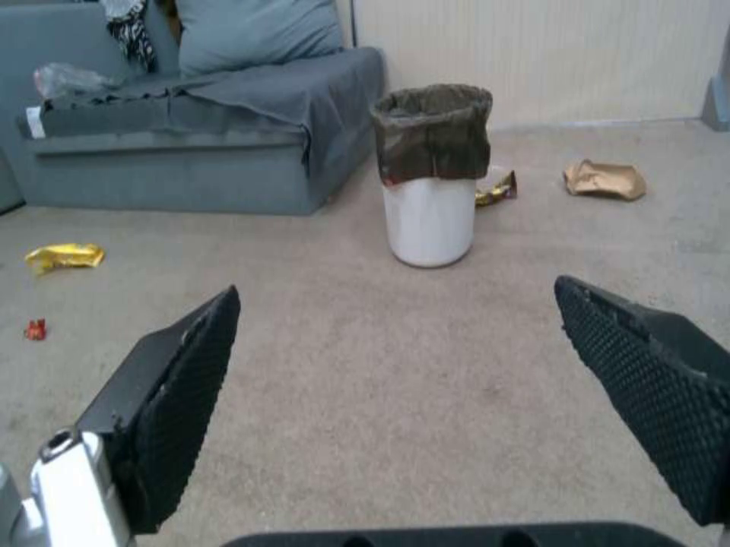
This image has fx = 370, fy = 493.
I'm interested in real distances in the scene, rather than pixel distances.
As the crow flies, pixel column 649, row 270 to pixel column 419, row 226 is 48.8 cm.
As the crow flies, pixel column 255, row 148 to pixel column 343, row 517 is 90.9 cm.
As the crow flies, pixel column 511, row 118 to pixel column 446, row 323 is 121.5 cm.
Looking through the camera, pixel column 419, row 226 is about 83.6 cm away.
